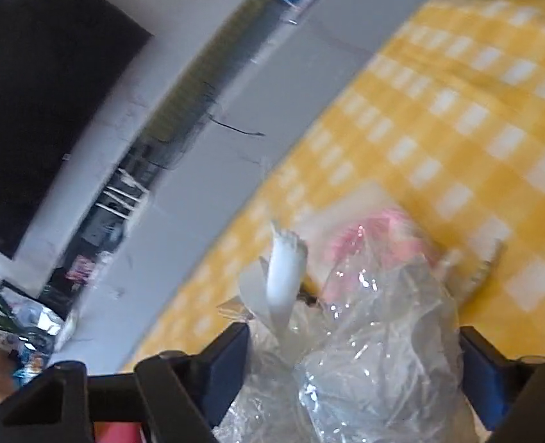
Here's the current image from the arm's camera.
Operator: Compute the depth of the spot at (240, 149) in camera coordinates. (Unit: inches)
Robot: 66.9in
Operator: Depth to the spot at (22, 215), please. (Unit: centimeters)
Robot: 181.6cm
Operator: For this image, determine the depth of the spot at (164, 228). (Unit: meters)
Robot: 1.786m
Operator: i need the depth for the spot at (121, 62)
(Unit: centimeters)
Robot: 163.3cm
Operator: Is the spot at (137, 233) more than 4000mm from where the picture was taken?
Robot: no
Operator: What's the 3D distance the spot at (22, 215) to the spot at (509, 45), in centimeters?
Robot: 192.3cm
